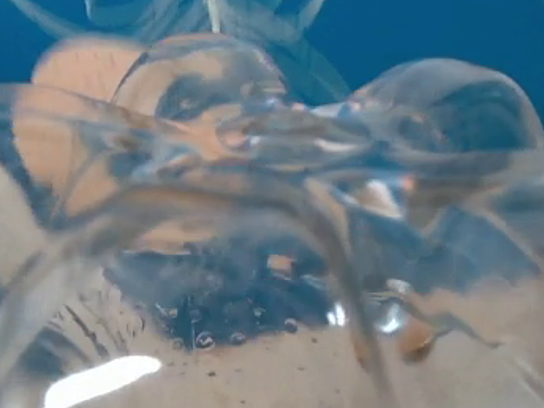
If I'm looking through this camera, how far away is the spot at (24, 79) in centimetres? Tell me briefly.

Depth: 46.4 centimeters.

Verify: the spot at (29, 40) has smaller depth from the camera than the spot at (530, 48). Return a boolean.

False

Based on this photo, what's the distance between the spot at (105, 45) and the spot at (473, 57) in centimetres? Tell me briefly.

About 24.2 centimeters apart.

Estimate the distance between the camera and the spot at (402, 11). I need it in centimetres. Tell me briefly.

38.0 centimeters or so.

